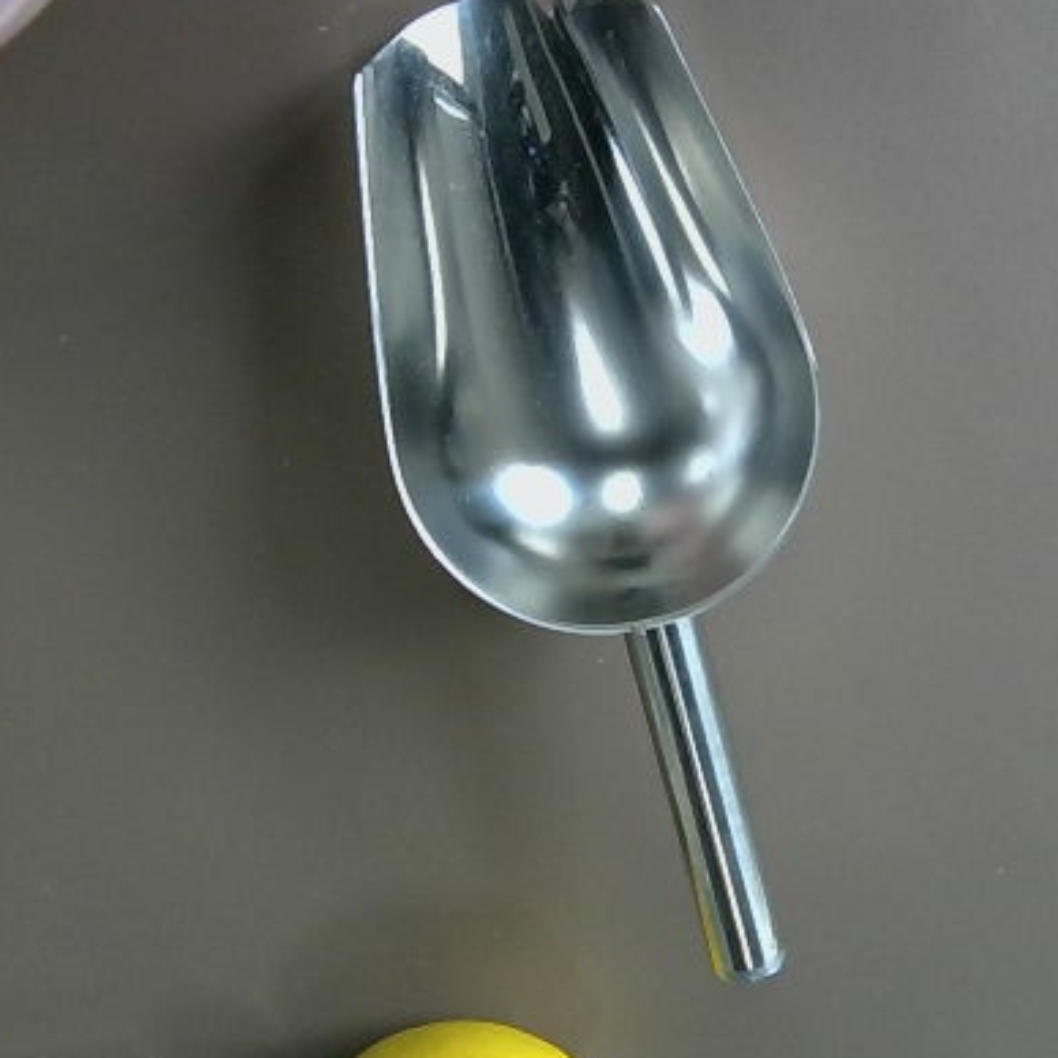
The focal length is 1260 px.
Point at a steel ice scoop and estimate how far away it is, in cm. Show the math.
Position in the image: (587, 369)
Edges: (406, 510), (812, 462)
Size in the image = √((812 − 406)² + (510 − 462)²) = 409 px
Real size ≈ 9.2 cm
Depth = focal length × real size ÷ size in the image = 1260 × 9.2 ÷ 409 = 28.3 cm
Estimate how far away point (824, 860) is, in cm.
36.6
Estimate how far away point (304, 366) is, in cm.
31.5
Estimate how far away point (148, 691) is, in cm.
33.8
